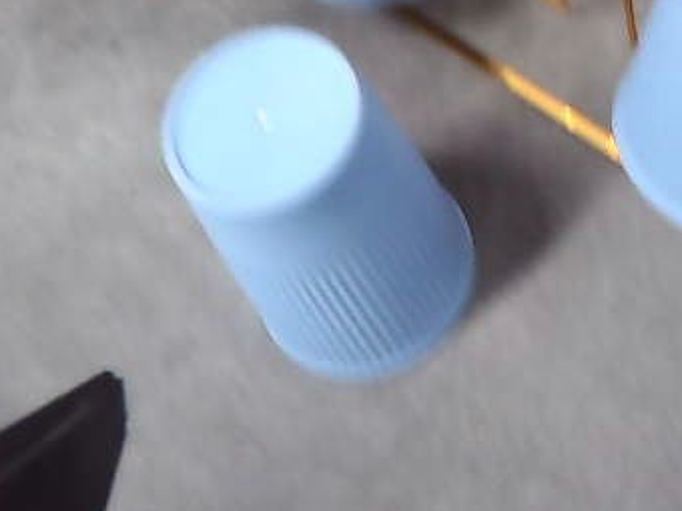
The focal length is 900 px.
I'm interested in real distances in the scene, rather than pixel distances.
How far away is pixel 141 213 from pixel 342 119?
6.25 inches

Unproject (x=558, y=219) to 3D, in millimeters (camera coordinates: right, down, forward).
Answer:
(78, -13, 319)

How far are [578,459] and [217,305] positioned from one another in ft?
0.462

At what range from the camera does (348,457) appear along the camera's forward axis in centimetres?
30.7

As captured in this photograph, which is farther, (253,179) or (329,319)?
(329,319)

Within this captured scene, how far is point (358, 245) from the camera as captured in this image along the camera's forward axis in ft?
0.837

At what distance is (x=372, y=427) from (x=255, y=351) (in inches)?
2.07

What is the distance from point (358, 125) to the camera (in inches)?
9.16

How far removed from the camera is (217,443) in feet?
1.058

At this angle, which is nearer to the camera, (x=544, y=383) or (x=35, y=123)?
(x=544, y=383)

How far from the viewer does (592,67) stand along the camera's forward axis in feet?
1.112

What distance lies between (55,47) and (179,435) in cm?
19.7

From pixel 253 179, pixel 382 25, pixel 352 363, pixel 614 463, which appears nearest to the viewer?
pixel 253 179

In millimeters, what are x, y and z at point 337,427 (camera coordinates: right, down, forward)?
(-1, 58, 312)

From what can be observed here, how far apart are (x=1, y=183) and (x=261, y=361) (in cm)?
15.0

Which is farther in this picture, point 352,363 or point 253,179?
point 352,363

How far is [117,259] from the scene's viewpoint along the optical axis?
14.32 inches

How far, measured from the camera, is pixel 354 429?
0.311 meters

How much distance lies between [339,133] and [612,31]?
16.3cm

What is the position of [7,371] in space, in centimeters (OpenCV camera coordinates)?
(-12.5, 4.3, 35.7)

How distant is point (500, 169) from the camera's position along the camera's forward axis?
33.3cm

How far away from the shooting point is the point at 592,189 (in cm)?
32.0

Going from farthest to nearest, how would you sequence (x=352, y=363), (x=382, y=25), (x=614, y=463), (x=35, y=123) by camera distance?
1. (x=35, y=123)
2. (x=382, y=25)
3. (x=352, y=363)
4. (x=614, y=463)
